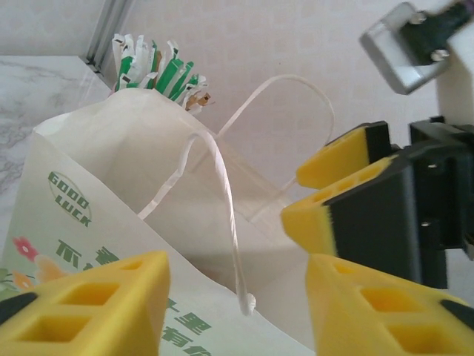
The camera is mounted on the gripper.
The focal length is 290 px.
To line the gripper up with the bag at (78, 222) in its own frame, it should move 9.5 cm to the left and 3.4 cm down.
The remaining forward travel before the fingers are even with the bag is 6.4 cm.
